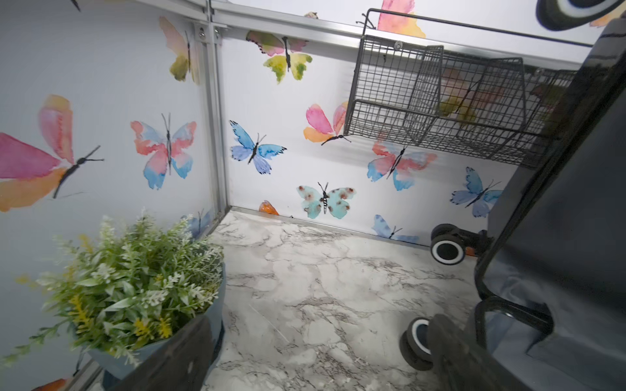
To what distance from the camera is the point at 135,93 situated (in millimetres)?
330

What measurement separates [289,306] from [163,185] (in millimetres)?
318

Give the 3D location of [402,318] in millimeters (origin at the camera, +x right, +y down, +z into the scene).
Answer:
(152, 195, 383)

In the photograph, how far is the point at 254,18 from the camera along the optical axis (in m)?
0.39

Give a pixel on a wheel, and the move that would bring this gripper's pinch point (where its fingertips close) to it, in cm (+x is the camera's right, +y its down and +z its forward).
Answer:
(416,341), offset (14.2, 13.7, 21.2)

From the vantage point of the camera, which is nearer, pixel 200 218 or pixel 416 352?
pixel 416 352

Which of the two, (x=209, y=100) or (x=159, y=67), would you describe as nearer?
(x=159, y=67)

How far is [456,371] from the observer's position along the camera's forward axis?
0.08m

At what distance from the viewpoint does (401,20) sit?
1.255ft

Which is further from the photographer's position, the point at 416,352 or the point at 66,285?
the point at 416,352

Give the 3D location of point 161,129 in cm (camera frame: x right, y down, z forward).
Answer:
(-27.4, -11.6, 38.9)

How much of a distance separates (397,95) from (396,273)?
0.33 m

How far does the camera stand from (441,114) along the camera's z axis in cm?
43.5

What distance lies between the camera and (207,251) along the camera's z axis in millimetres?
267

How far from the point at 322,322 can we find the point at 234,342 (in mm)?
134

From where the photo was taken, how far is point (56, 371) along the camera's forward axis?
0.27m

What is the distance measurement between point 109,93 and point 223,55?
0.721 ft

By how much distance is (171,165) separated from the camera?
427mm
